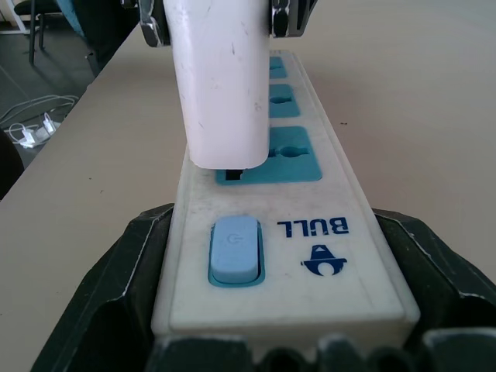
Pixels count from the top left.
Q1. I'm about to grab the switch. How wide is it? [m] Return JSON.
A1. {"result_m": 0.011}

Q2. If you measured the switch with a tape, what would you get along its longest side? [m] Return JSON.
A2. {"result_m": 0.017}

Q3. For this image, determine the depth of the white charger. [m] Return JSON.
A3. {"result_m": 0.069}

